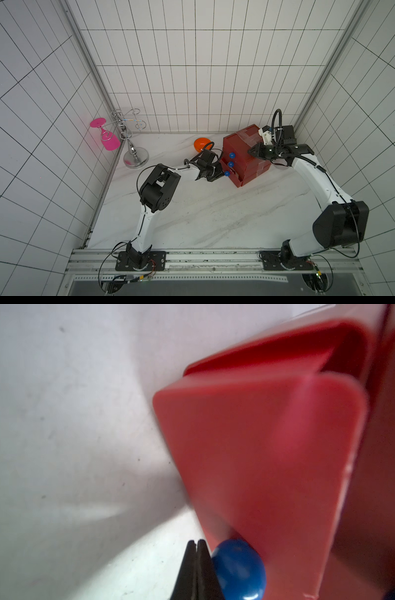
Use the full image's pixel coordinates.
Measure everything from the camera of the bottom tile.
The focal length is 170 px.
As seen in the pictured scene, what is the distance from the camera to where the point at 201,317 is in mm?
94

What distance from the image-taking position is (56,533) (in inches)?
2.37

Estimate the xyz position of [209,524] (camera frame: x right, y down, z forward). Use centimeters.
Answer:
(0.8, 4.6, 11.2)

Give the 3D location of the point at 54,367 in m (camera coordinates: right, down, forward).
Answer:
(-0.046, -0.025, 0.051)

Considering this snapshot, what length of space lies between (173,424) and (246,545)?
0.231 ft

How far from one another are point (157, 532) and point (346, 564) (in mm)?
99

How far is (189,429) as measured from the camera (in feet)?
0.240

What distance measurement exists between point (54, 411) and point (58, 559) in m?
0.053

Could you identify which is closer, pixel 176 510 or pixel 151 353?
pixel 151 353

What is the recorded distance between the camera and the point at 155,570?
0.346 feet

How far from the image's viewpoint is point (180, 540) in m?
0.120

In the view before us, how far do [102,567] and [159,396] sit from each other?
0.081 metres

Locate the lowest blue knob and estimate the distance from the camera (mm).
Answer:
[237,568], 78 mm

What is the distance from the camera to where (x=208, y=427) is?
0.066 metres

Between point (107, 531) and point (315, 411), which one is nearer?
point (315, 411)

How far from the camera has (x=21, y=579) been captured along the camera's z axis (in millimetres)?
55

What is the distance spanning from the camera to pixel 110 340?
62 millimetres

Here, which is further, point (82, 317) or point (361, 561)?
point (361, 561)
